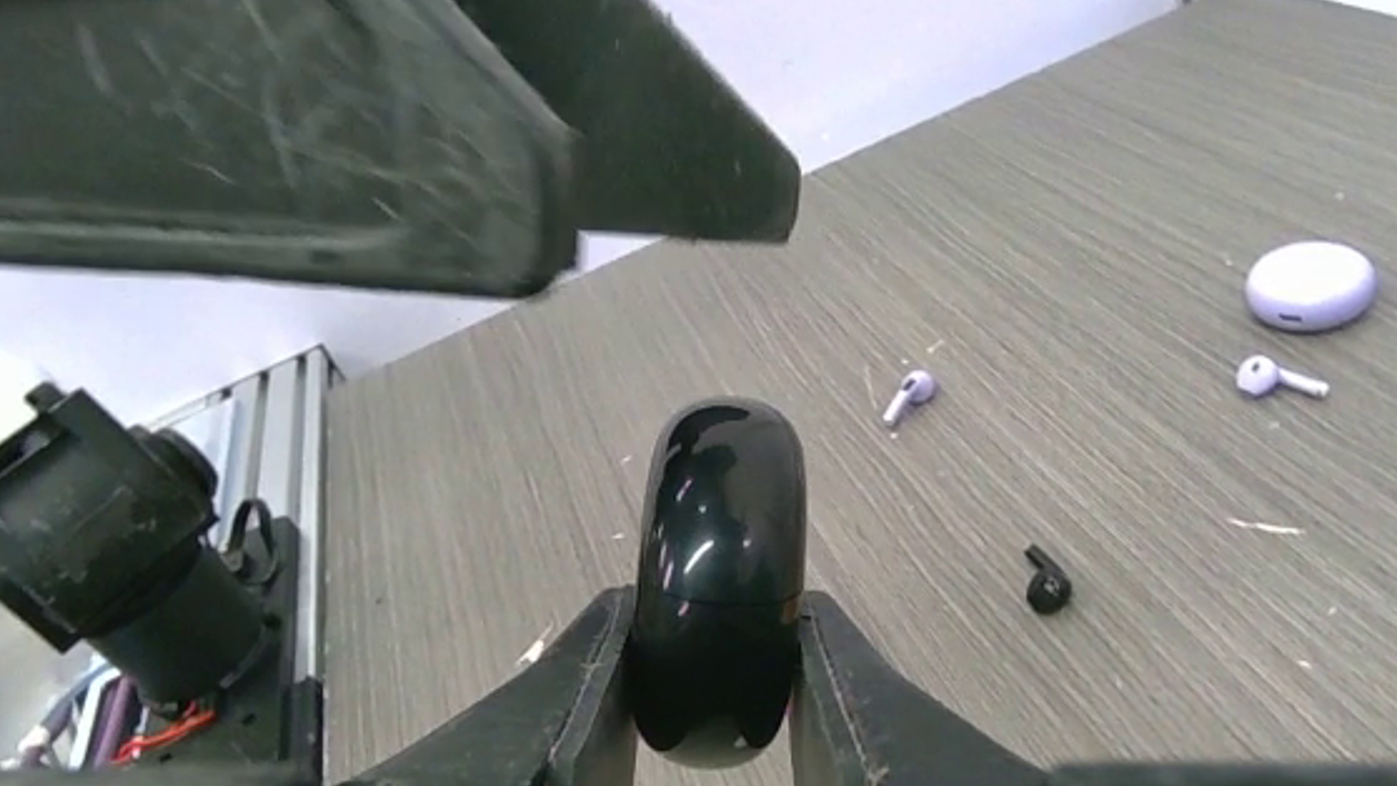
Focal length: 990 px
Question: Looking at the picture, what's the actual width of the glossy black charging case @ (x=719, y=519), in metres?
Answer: 0.020 metres

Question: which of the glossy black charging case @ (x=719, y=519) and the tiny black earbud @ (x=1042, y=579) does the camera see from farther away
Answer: The tiny black earbud

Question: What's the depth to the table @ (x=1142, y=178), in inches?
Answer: 21.5 inches

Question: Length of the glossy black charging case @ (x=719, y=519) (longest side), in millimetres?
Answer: 46 millimetres

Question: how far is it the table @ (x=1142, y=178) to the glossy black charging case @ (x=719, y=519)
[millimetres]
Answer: 519 millimetres

